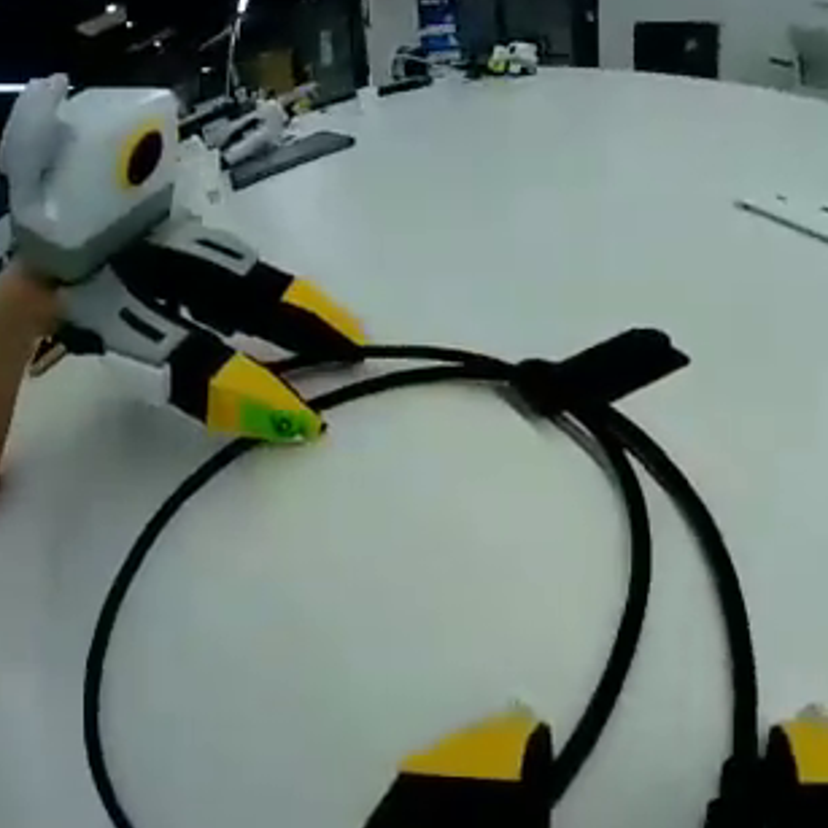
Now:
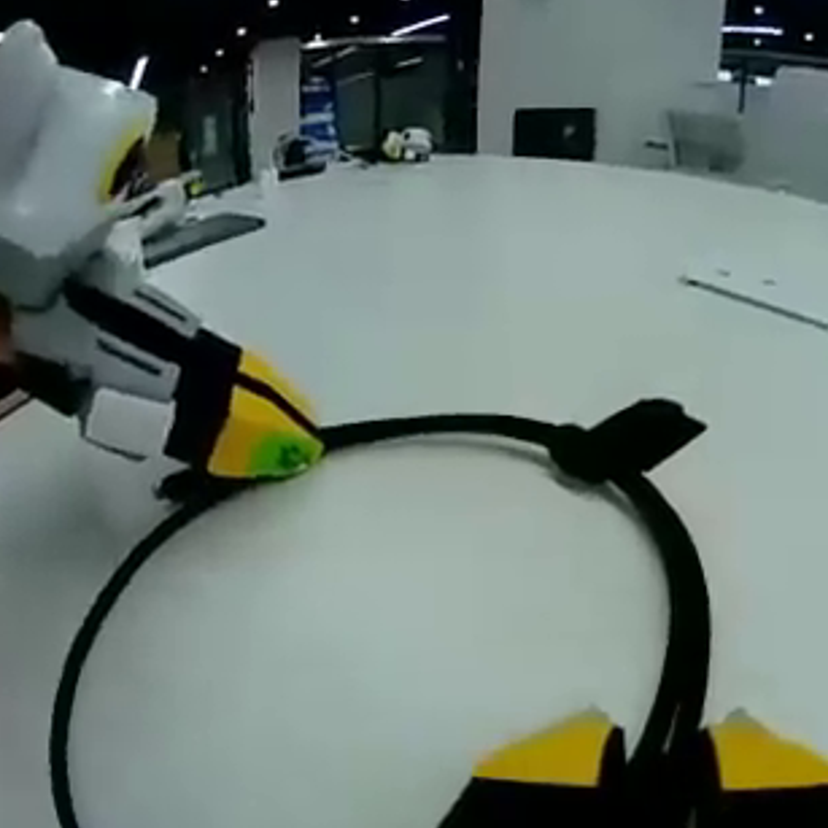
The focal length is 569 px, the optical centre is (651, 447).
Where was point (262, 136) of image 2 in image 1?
[381, 47]
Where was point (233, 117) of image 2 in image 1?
[349, 31]
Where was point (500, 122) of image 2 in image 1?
[620, 35]
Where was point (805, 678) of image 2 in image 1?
[675, 638]
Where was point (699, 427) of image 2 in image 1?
[683, 360]
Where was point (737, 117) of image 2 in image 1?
out of view
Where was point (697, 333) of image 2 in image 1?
[727, 261]
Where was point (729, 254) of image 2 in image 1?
[800, 180]
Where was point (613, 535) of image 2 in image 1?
[550, 464]
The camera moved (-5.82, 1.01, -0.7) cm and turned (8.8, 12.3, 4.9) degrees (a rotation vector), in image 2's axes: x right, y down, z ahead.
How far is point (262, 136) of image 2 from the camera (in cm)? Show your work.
Same point in image 1: (381, 47)
Lens distortion: too large to triangulate
Depth ≈ 411.7 cm
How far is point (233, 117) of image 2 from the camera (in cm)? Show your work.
Same point in image 1: (349, 31)
Lens distortion: too large to triangulate
Depth ≈ 379.1 cm
